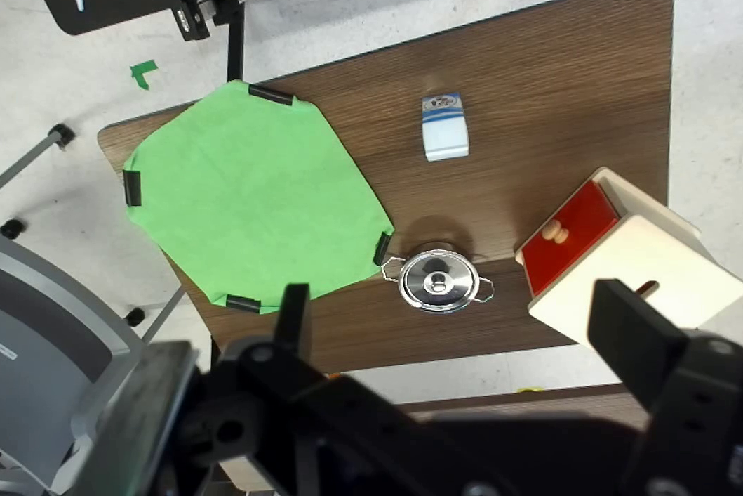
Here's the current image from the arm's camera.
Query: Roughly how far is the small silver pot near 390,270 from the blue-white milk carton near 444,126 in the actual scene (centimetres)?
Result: About 24.9 centimetres apart.
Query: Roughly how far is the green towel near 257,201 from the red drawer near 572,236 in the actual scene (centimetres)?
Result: About 37.0 centimetres apart.
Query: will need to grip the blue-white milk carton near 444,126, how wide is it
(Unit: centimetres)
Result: It's about 4.2 centimetres across.
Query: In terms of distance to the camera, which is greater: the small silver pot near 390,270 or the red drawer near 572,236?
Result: The small silver pot, it's more distant.
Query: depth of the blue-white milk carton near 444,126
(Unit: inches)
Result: About 19.1 inches from the camera.
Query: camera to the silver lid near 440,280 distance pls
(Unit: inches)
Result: That's 26.2 inches.
